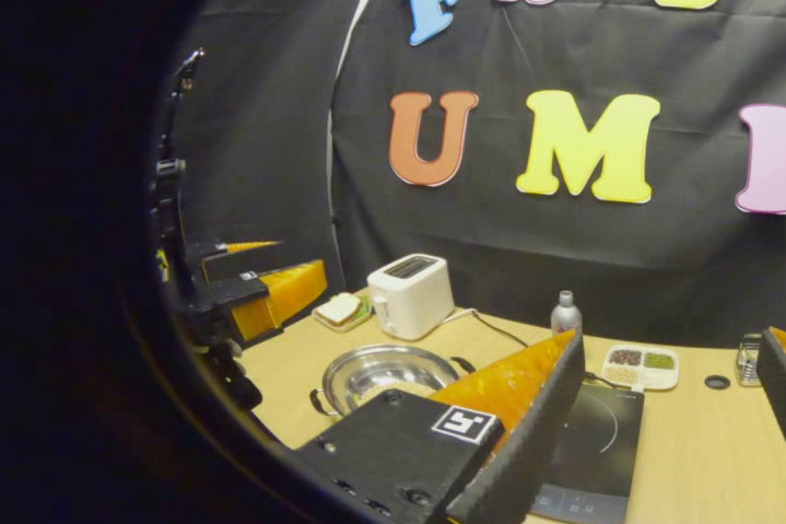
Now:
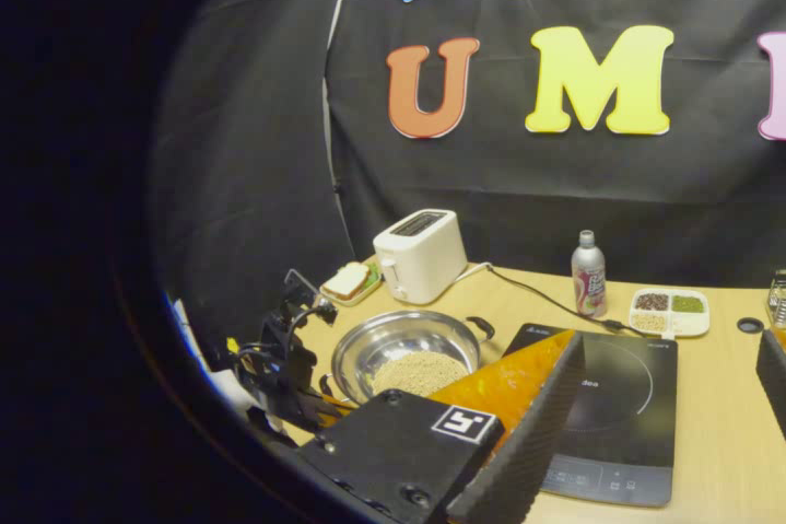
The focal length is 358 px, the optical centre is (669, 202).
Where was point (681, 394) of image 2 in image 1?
[644, 438]
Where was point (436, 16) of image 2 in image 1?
[440, 65]
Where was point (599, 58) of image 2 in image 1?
[589, 125]
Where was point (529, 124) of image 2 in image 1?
[520, 184]
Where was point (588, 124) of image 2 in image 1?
[575, 189]
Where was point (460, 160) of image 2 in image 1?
[454, 211]
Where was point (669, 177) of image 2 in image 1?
[648, 242]
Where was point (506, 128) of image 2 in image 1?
[499, 186]
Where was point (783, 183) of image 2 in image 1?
[758, 251]
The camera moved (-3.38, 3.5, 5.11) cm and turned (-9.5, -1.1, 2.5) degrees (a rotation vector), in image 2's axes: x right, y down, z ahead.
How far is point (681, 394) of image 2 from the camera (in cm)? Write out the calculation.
Same point in image 1: (644, 438)
Lens distortion: too large to triangulate
Depth ≈ 47.7 cm
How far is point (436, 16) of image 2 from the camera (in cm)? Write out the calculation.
Same point in image 1: (440, 65)
Lens distortion: too large to triangulate
Depth ≈ 73.9 cm
